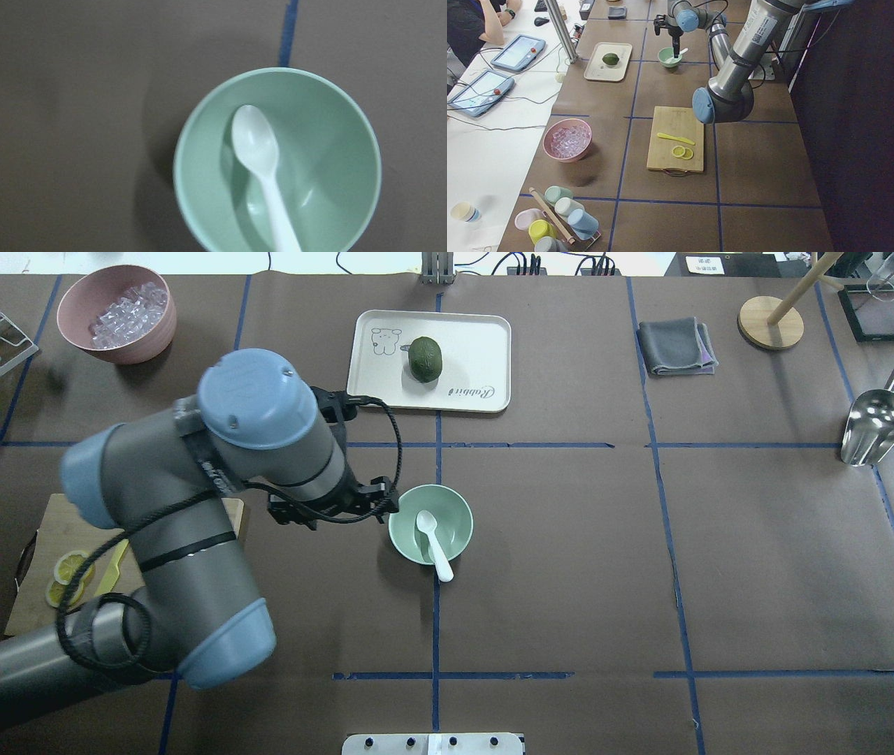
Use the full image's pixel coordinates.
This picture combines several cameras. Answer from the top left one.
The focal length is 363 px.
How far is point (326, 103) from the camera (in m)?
0.249
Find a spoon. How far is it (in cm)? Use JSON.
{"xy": [259, 157], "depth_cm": 27.5}
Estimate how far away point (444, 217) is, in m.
0.306
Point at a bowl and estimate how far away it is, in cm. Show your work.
Location: (333, 146)
Edge pixels: (173, 169), (381, 169)
Apparent span = 381 - 173 = 208 px
Physical span ≈ 13.7 cm
Distance from the camera = focal length * physical span / apparent span = 363 * 13.7 / 208 = 23.9 cm
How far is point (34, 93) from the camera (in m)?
0.269
